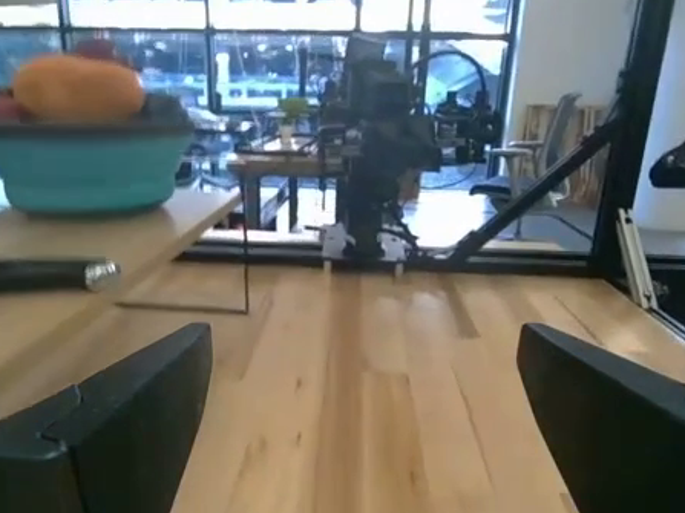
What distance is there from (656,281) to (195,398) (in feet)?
2.678

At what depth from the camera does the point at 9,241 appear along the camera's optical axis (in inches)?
13.76

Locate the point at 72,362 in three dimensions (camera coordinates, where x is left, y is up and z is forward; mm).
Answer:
(262, -103, 473)

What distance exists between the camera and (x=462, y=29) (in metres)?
3.627

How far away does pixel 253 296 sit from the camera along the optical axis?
0.644 metres

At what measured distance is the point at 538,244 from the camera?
829 millimetres

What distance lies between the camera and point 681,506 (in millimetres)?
66

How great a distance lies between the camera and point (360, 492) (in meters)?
0.329

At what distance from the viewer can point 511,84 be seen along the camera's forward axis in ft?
12.158

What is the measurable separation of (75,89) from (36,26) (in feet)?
13.915

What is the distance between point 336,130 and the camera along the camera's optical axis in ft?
1.833

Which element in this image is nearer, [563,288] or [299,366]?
[299,366]

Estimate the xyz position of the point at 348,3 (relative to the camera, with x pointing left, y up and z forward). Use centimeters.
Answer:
(-4.0, 177.3, 348.5)

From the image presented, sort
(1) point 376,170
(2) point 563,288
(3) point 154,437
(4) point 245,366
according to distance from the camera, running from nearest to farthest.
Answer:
1. (3) point 154,437
2. (4) point 245,366
3. (1) point 376,170
4. (2) point 563,288

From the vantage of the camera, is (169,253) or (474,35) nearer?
(169,253)

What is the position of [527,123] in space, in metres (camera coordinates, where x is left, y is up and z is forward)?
(-1.387, 0.999, 3.759)

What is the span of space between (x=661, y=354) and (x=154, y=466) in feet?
1.921

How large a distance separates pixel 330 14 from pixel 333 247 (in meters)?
3.214

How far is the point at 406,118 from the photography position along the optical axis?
576 millimetres

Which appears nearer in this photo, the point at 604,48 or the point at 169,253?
the point at 169,253

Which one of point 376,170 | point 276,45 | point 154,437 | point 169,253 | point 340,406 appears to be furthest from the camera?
point 276,45

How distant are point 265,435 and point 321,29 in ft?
11.824

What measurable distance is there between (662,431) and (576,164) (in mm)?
708
